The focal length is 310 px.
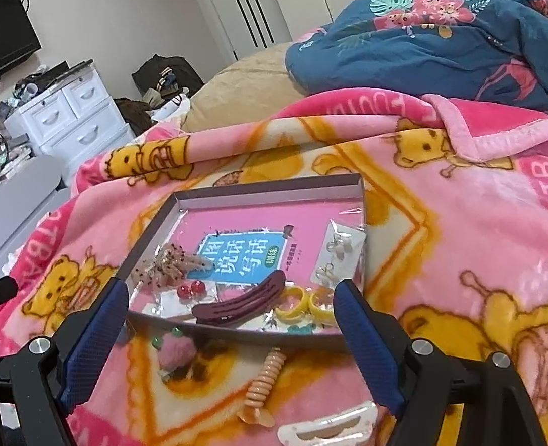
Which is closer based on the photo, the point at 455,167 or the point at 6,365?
the point at 6,365

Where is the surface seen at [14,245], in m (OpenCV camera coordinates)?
(-1.056, 0.113, 0.938)

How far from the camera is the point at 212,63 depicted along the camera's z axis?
3.02 metres

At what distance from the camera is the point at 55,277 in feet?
1.50

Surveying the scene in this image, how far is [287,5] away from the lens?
7.069 ft

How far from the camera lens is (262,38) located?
115.95 inches

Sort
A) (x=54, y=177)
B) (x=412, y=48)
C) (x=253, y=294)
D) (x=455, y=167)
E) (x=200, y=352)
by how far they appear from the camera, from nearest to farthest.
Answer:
(x=200, y=352), (x=253, y=294), (x=455, y=167), (x=412, y=48), (x=54, y=177)

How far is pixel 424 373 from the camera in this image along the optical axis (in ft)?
0.23

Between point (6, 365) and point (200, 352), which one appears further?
point (200, 352)

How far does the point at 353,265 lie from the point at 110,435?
310 millimetres

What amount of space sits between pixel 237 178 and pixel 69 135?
1235mm

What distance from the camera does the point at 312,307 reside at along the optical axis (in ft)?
0.95

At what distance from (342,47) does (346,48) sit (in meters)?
0.02

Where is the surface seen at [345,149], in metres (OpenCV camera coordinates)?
(0.121, -0.120, 0.491)

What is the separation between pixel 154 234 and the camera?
447 mm

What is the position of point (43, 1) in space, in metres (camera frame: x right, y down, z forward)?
(-1.406, -1.402, 1.142)

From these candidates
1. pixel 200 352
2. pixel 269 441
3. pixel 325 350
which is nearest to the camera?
pixel 269 441

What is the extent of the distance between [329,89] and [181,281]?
0.50 m

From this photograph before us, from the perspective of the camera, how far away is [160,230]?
45.7 centimetres

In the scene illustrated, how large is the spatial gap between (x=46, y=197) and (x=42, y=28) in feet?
3.78

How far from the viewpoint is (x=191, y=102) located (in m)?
1.05

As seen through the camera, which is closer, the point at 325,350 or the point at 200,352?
the point at 325,350

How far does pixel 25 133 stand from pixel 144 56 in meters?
1.41
